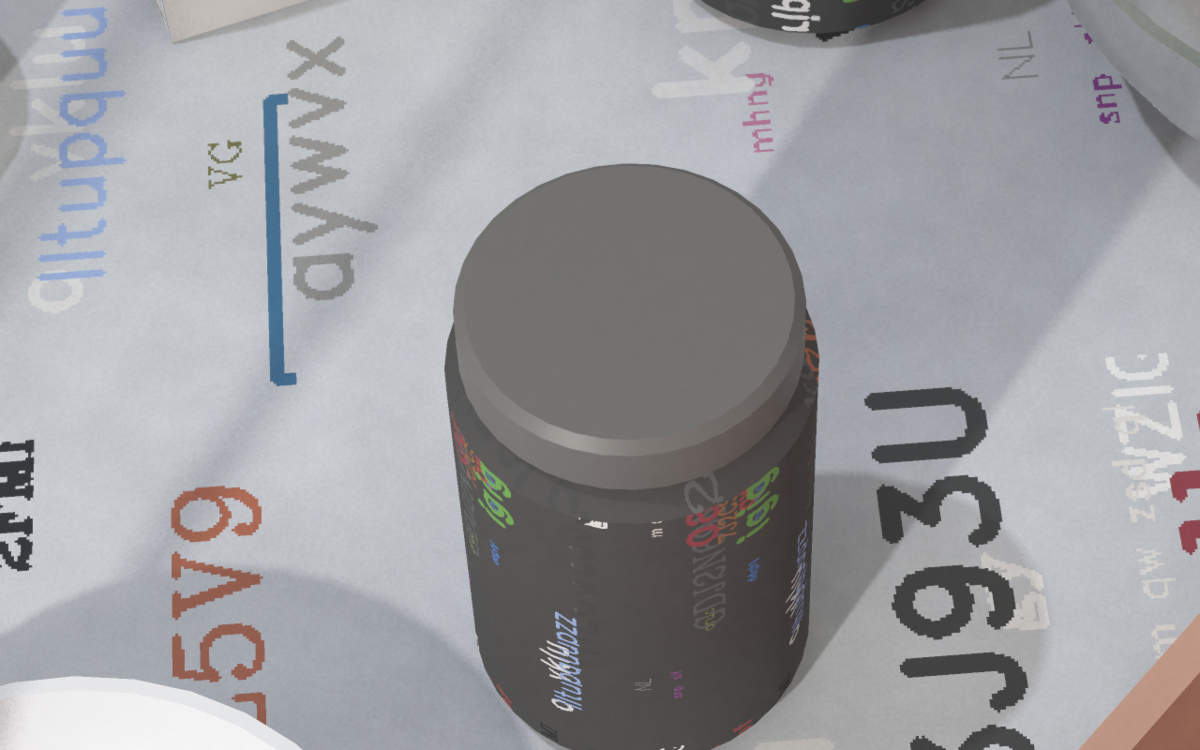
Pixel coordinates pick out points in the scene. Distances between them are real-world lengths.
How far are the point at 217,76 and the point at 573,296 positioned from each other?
0.202m

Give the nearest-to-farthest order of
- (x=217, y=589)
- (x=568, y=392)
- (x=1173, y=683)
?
1. (x=568, y=392)
2. (x=1173, y=683)
3. (x=217, y=589)

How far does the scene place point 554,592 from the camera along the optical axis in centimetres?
64.8

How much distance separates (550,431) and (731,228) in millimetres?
52

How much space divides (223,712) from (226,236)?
134 millimetres

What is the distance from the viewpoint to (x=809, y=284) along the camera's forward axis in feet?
2.510

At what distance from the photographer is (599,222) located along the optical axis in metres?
0.631

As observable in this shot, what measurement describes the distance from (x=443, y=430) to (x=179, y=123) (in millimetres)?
102

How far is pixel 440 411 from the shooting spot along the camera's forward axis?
2.462 feet

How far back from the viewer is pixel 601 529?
2.045 feet

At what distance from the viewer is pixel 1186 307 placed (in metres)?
0.759

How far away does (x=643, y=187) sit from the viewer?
25.02 inches

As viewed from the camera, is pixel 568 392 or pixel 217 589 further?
pixel 217 589

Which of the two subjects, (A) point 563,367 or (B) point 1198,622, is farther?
(B) point 1198,622

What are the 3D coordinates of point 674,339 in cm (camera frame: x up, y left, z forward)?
(0.6, -1.3, 61.8)

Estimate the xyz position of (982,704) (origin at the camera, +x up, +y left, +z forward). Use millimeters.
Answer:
(-65, -76, 709)

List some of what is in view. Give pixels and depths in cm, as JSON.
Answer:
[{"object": "jar", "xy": [636, 457], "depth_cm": 60.8}]

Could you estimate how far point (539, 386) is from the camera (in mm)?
613
